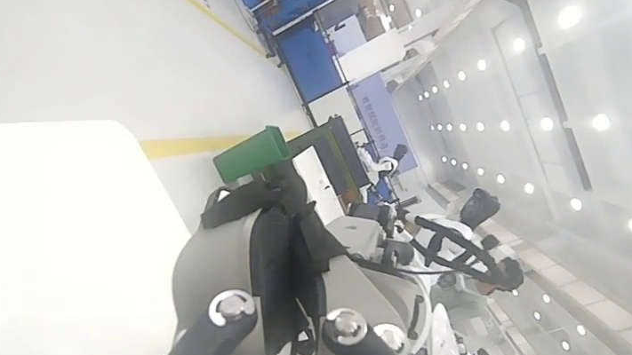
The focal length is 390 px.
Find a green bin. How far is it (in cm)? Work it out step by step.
Location: (268, 146)
Opposite edges: (217, 169), (285, 139)
Size in the image = sqrt((285 - 217)^2 + (169 - 139)^2) = 74 px
Real size ≈ 50.7 cm
Distance from the camera = focal length * real size / size in the image = 390 * 50.7 / 74 = 267.2 cm
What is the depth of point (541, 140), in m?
6.32
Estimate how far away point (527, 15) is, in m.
5.70
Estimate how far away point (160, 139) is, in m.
2.22
